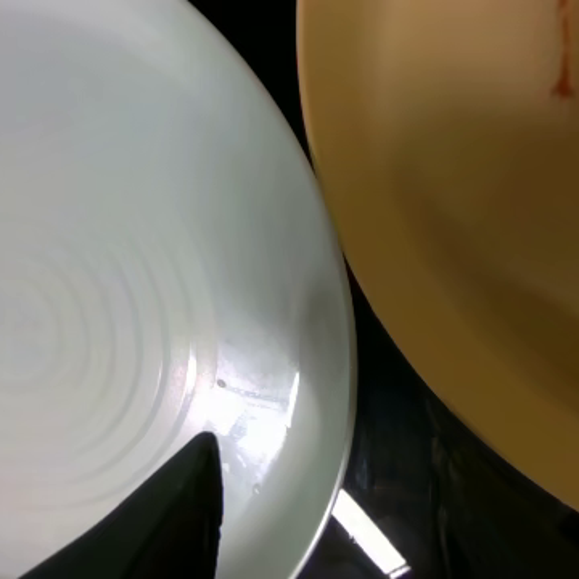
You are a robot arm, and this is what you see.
How far are you from the plate seen at <79, 296>? Measure from the fingertips.
1: 0.105 m
2: 0.070 m
=> 2
